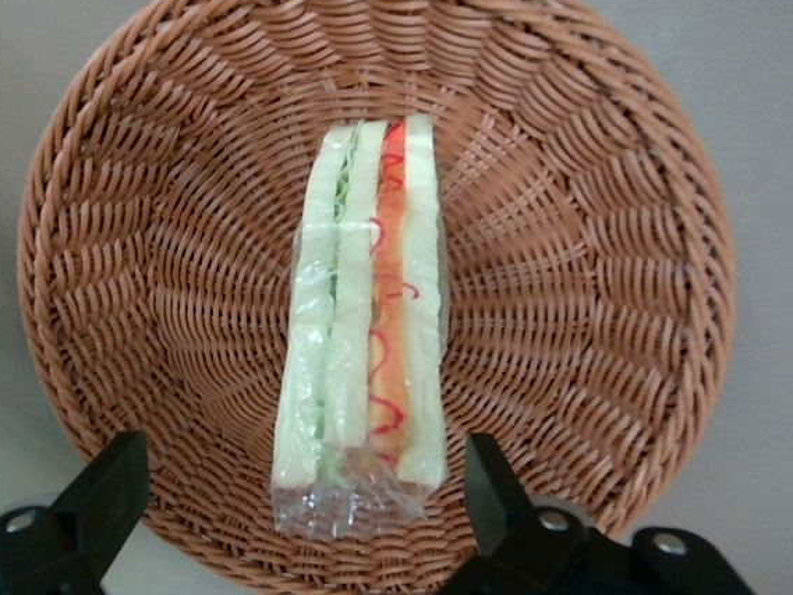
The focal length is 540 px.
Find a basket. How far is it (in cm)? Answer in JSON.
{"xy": [166, 275], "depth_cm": 27.2}
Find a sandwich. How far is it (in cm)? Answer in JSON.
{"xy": [368, 330], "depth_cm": 16.7}
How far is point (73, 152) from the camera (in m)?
0.218
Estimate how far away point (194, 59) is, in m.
0.214
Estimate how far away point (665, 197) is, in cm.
19.5
